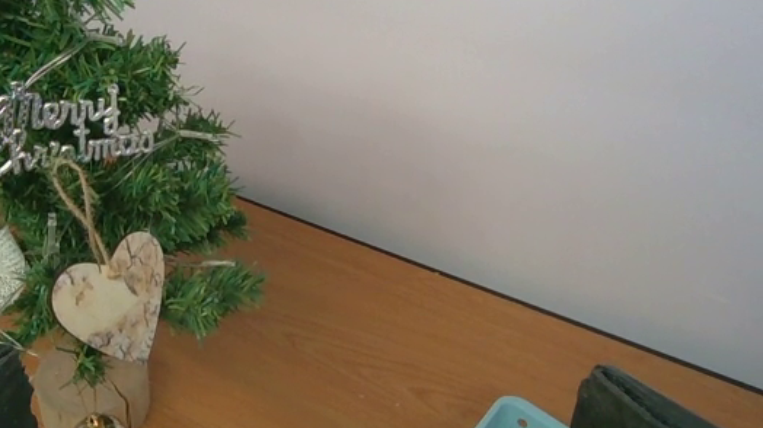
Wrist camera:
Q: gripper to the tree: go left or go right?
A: left
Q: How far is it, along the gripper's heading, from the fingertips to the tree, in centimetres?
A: 23 centimeters
